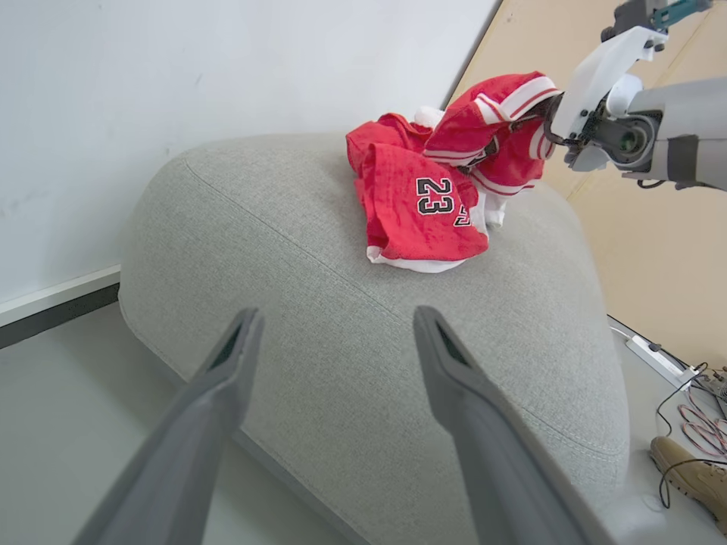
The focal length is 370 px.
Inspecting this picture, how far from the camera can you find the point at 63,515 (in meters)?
0.337

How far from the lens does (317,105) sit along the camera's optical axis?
30.49 inches

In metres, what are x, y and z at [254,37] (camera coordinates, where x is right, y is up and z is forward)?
(-0.160, 0.345, 0.534)

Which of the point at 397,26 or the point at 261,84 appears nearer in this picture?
the point at 261,84

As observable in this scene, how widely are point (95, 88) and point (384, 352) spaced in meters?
0.420

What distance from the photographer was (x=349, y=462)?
0.336m

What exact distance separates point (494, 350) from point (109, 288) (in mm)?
560

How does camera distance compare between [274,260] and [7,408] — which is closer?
[274,260]

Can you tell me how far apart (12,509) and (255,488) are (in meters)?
0.259

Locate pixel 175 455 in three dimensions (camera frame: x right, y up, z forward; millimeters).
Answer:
(-32, -31, 59)

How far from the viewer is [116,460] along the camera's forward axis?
401 millimetres

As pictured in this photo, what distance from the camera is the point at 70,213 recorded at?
43.1cm

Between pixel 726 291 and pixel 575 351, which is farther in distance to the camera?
pixel 726 291

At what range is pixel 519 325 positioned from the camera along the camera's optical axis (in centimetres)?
34.7

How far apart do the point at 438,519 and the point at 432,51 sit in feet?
3.939

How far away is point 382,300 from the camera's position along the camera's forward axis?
1.047 feet

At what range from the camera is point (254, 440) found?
393 millimetres
